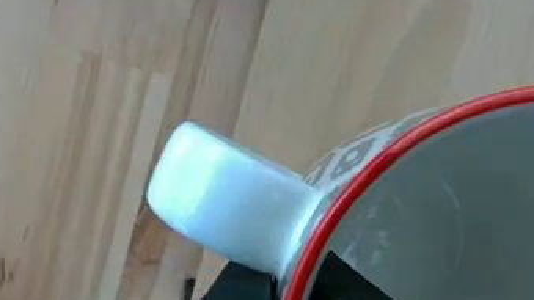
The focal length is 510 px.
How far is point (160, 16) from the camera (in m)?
0.220
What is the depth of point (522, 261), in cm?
12.1
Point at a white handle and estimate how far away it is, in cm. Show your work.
Pixel: (228, 198)
Endpoints: (206, 247), (253, 153)
Apparent size = √((253 - 206)² + (247 - 153)²) = 105 px
Actual size ≈ 1.8 cm
Depth = focal length × actual size / apparent size = 510 × 1.8 / 105 = 8.7 cm
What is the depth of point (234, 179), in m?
0.086
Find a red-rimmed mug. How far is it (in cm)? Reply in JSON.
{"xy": [531, 208], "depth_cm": 11.6}
